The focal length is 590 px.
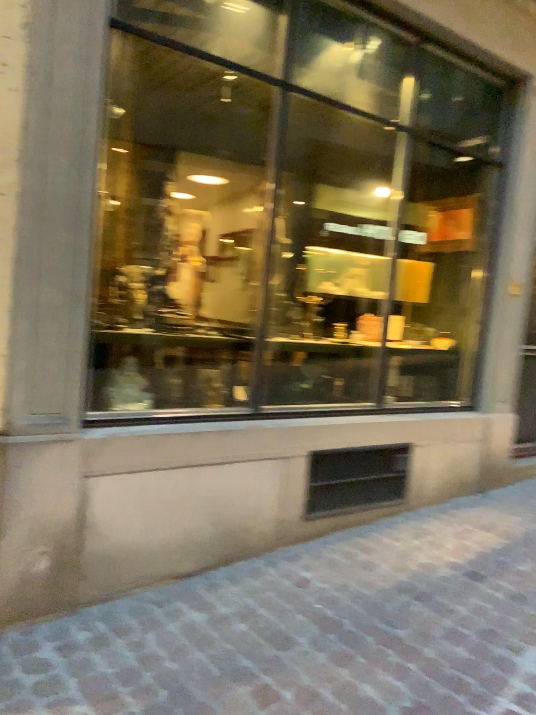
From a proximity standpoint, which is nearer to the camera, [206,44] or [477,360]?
[206,44]

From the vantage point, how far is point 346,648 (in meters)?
2.01

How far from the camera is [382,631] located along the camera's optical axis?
2.11 meters

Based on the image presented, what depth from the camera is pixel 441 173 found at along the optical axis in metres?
3.94

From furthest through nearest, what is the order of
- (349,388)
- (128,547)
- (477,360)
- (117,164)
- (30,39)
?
1. (477,360)
2. (349,388)
3. (128,547)
4. (117,164)
5. (30,39)

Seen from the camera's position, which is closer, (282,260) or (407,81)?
(282,260)

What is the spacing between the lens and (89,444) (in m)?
2.08

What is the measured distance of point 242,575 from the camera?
2.45 m

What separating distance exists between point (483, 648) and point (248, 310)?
154 centimetres

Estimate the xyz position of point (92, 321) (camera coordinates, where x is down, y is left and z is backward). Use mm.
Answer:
(-100, 612, -2064)

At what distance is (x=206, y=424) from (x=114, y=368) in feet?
1.44

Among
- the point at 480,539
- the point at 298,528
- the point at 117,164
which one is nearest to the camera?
the point at 117,164

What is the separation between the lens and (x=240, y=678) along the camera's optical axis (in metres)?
1.86

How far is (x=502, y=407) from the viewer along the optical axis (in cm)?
358

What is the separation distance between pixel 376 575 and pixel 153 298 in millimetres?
1554

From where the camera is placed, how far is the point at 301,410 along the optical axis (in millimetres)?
2797

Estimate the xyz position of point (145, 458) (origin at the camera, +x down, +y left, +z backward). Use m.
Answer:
(0.41, 0.46, -2.22)

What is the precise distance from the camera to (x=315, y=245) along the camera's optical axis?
10.3ft

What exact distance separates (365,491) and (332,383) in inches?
23.3

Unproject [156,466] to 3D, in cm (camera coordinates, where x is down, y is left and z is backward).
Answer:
(45, 42, -225)

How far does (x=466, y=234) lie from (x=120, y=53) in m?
2.55

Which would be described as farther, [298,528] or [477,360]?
[477,360]

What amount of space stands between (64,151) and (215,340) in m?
0.99
